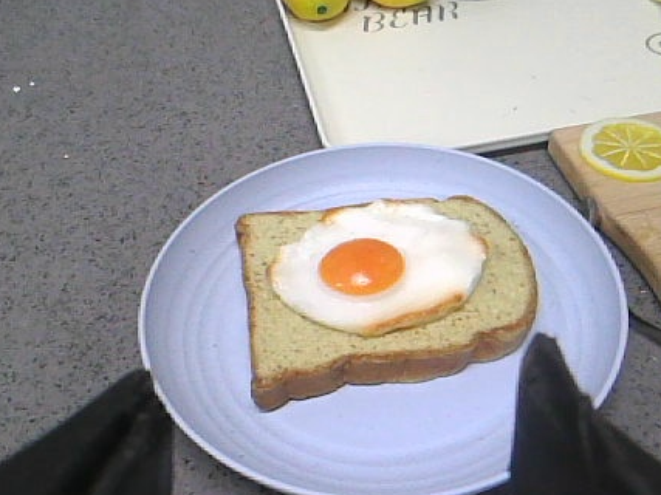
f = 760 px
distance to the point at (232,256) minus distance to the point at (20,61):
-19.8cm
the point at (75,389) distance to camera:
36.6cm
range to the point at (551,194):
39.8cm
